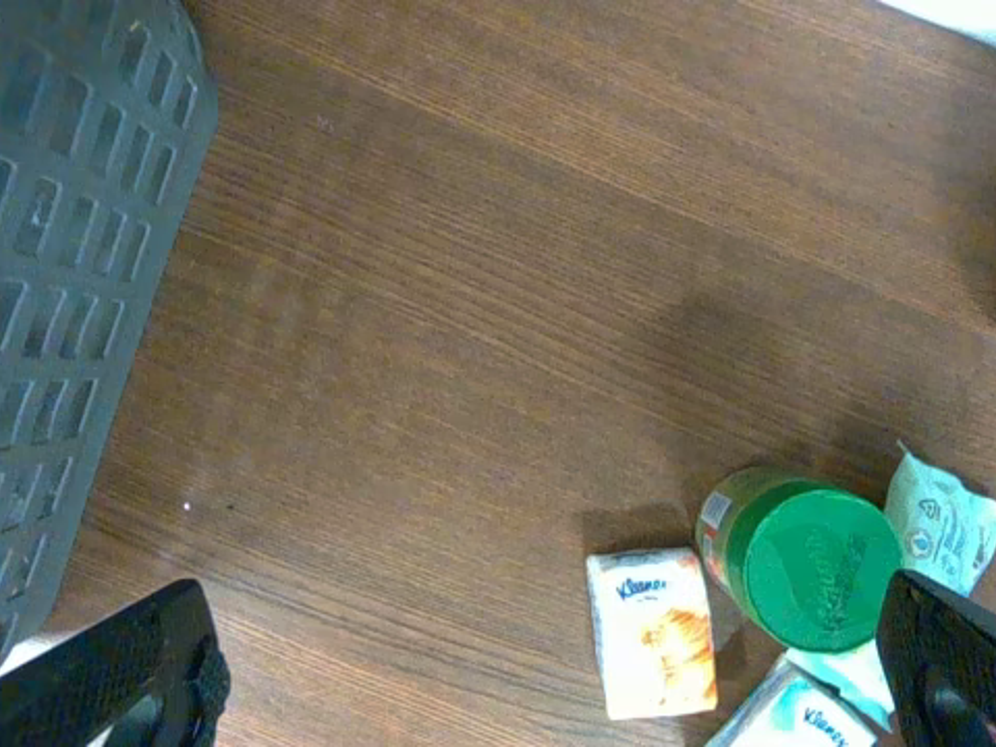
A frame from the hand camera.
what's the in-plane offset to the dark grey basket seen at [54, 100] from the tool tip's line
(in millimeters)
Answer:
Left: 168 millimetres, up: 56 millimetres
Going 100 millimetres along the direction the fingers point: short of the dark grey basket seen at [54, 100] still? True or false?
Answer:
True
